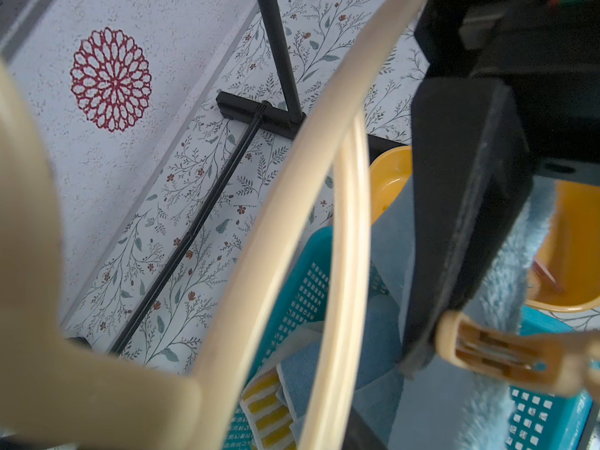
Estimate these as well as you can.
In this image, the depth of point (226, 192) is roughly 56 cm.
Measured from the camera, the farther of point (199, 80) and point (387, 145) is point (199, 80).
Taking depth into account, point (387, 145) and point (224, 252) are 31 cm apart.
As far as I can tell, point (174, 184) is 59 cm from the camera.
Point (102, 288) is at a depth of 54 cm.
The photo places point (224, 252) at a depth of 52 cm.
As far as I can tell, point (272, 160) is 56 cm from the camera.
